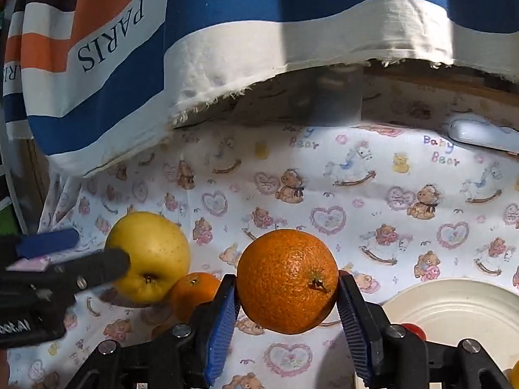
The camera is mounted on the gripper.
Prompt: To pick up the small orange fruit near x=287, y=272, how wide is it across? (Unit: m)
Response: Somewhere near 0.043 metres.

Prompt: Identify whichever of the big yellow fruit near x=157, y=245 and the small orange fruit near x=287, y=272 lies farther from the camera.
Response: The big yellow fruit, it's more distant.

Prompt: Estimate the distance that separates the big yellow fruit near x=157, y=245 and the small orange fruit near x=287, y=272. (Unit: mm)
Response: My estimate is 139 millimetres.

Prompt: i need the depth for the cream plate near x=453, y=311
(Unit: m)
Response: 0.189 metres, roughly.

